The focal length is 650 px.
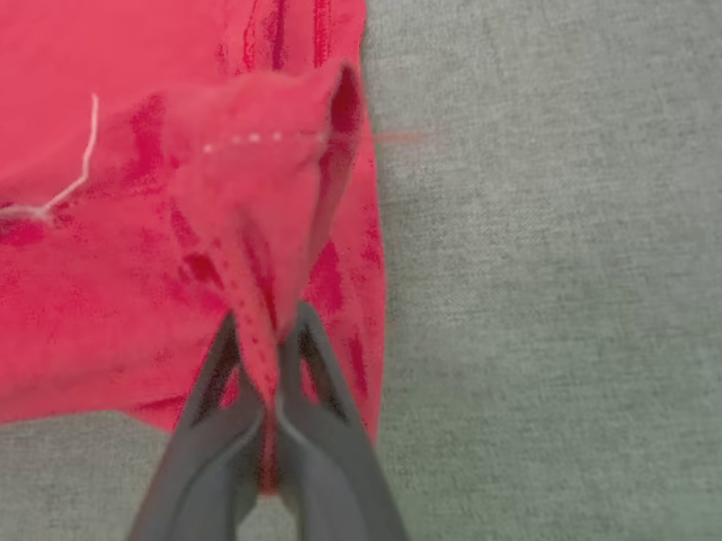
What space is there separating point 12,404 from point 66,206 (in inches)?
2.40

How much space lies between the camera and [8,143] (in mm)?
221

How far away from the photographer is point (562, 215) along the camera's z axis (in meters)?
0.175

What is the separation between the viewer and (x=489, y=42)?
0.670 feet

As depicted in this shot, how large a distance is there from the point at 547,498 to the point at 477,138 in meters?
0.094

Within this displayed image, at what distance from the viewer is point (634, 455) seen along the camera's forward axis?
5.96 inches

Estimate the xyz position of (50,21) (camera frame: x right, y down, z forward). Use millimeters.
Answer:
(-129, -104, 247)

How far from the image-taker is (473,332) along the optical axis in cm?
16.7

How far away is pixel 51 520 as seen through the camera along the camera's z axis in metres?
0.169

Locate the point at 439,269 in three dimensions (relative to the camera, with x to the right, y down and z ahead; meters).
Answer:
(0.020, -0.001, 0.175)

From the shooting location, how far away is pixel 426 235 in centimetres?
17.9

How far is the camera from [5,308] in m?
0.183

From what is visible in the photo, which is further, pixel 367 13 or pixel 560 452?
pixel 367 13

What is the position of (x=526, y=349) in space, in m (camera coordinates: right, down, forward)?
(0.038, 0.018, 0.164)

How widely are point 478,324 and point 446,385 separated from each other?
1.7 centimetres

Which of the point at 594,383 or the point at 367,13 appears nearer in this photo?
the point at 594,383

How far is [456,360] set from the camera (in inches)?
6.50

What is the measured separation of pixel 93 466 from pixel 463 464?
96mm

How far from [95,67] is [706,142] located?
0.198 meters
